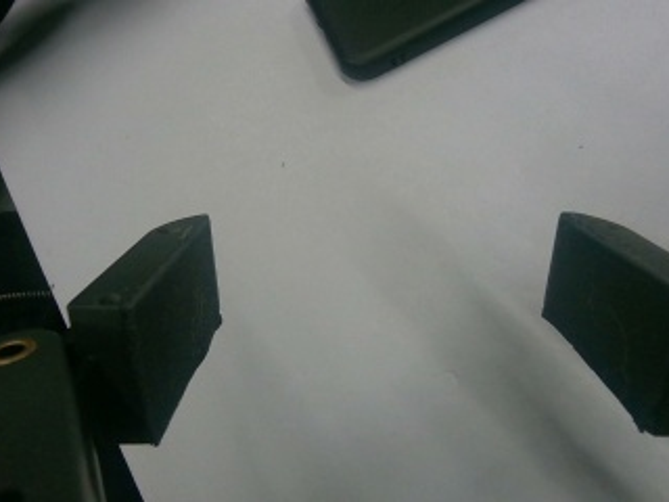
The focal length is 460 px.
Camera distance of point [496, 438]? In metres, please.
The camera sees point [496, 438] at a depth of 0.124 m.
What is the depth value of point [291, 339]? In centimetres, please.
Point [291, 339] appears at a camera distance of 15.8 cm.
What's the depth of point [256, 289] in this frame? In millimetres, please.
The camera sees point [256, 289] at a depth of 171 mm.
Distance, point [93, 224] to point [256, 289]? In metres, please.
The actual distance between point [93, 224] and point [256, 289] is close to 0.100 m.
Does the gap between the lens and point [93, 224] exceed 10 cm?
Yes.
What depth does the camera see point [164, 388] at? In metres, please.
The z-distance from the camera to point [164, 388] is 0.078 m.
